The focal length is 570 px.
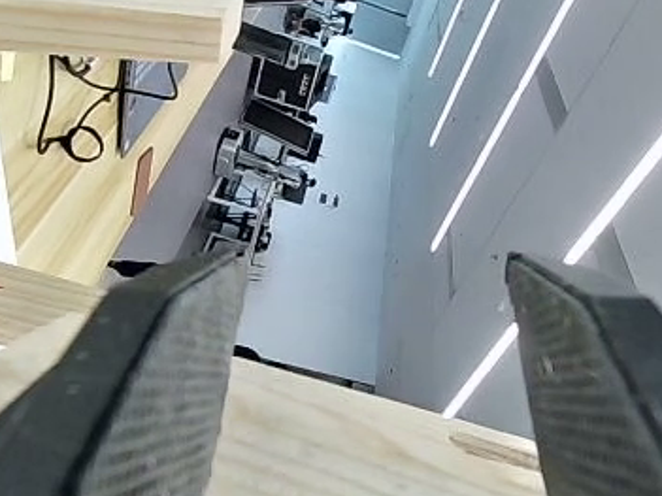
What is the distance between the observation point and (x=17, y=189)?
626mm

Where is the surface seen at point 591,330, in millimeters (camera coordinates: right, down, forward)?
(31, 10, 65)

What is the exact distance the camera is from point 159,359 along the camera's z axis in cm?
6.9

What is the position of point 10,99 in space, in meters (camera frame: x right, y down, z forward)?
(-0.294, -0.137, 0.558)

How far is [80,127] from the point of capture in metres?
0.73

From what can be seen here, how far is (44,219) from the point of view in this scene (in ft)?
2.32

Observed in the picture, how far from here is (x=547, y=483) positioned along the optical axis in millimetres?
82

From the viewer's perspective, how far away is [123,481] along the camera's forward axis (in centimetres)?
6.3

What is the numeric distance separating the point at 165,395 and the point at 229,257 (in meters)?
0.03

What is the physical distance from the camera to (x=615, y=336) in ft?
0.21

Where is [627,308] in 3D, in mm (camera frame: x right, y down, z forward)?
(36, 7, 67)

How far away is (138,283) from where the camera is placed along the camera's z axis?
79mm

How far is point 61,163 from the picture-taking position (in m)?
0.71
